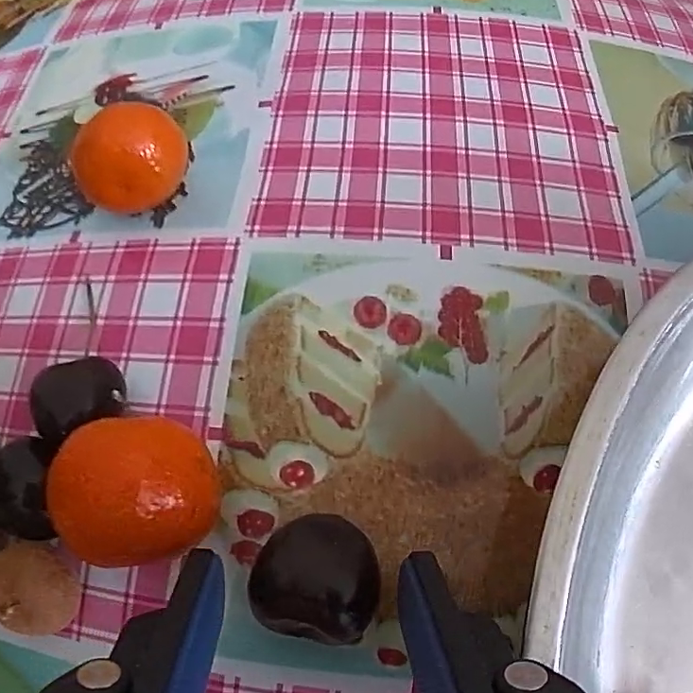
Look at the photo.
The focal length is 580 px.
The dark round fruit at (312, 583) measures 28 mm across.
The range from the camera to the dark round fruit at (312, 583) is 119 mm.
